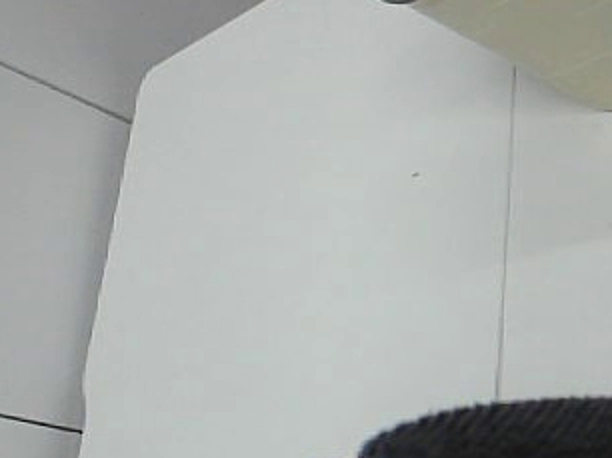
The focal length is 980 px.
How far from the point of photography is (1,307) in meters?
1.103

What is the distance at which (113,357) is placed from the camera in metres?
1.089

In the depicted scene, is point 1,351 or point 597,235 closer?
point 597,235

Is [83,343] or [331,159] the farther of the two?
[83,343]

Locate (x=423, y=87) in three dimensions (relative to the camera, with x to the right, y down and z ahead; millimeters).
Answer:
(99, -119, 831)

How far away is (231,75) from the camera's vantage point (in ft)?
3.584

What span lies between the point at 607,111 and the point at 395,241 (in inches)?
8.00

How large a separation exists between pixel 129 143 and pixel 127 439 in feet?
1.285

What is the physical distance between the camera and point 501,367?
26.16 inches

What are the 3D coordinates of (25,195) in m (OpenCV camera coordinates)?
(-0.323, -0.038, 1.164)

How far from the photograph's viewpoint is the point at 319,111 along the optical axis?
3.086ft

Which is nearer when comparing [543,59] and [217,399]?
[543,59]

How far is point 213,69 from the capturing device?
113.0 cm

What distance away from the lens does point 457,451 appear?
11.6cm

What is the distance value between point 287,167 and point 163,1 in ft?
1.804

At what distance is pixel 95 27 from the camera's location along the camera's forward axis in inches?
51.38

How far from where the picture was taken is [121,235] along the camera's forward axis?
3.850 ft

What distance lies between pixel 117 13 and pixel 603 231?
2.874 feet

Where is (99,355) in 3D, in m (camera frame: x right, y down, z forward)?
(-0.231, 0.141, 1.115)

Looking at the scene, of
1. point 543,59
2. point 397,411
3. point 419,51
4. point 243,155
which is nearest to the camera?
point 543,59

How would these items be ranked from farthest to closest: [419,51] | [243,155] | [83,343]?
[83,343], [243,155], [419,51]

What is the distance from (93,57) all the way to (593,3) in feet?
2.822

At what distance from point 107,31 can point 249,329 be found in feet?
1.882
